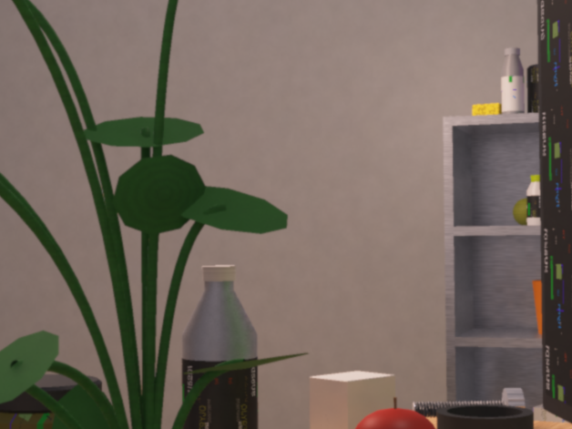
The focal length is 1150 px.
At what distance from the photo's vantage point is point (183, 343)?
1010 mm

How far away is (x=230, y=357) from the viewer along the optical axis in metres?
0.992

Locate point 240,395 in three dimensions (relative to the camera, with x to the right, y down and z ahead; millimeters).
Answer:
(-39, 156, 995)

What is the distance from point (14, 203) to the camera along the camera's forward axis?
1.346 ft

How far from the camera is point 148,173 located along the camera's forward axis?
44.6 centimetres

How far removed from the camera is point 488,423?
1111 mm

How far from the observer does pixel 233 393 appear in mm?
992

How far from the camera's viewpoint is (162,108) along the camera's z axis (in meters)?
0.467

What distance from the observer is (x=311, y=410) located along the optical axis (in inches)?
48.79

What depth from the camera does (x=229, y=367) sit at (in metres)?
0.439

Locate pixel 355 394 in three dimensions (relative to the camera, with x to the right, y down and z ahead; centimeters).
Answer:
(7.3, 18.9, 120.7)

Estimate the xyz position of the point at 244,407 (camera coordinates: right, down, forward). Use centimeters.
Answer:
(-3.6, 16.7, 99.7)
